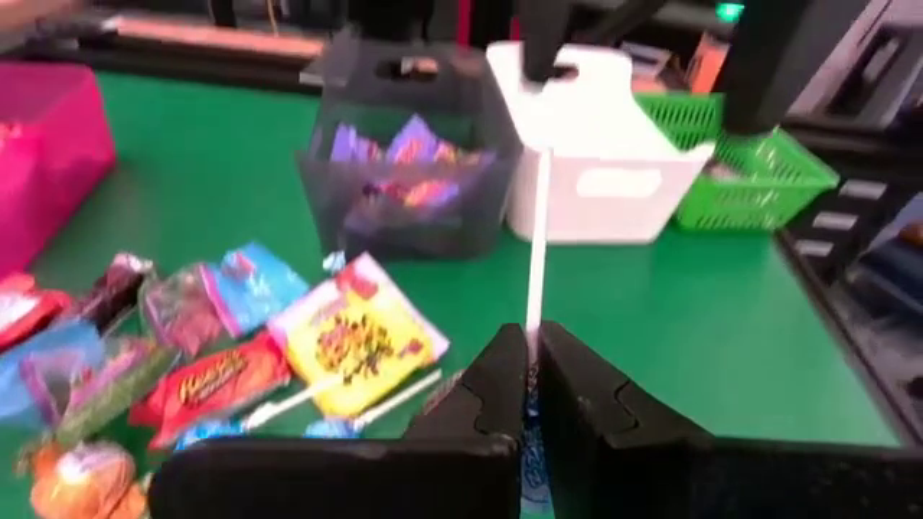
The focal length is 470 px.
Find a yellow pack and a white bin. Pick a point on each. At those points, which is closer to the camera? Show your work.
Yellow pack: pixel (354, 332), depth ≈ 25.7 cm
White bin: pixel (623, 175), depth ≈ 30.7 cm
Compare the depths: 25.7 < 30.7
Closer to the camera: yellow pack
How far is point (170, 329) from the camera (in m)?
0.25
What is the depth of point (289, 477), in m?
0.04
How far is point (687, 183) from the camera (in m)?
0.32
